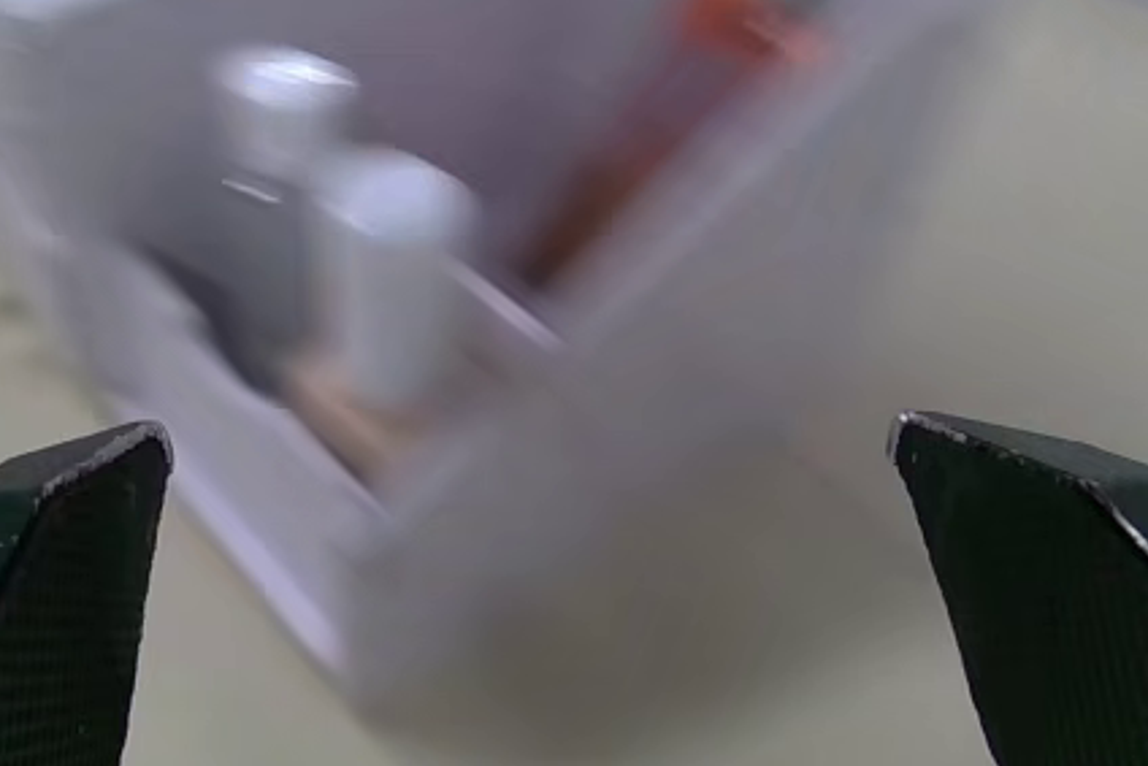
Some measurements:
[request] Which way should the white cap @ (291, 101) be pushed to move it toward the nearest side edge of the photo, right or left?
[reply] left
[request] If this photo were flipped vertically, which side would the white cap @ (291, 101) be on, right or left?
[reply] left
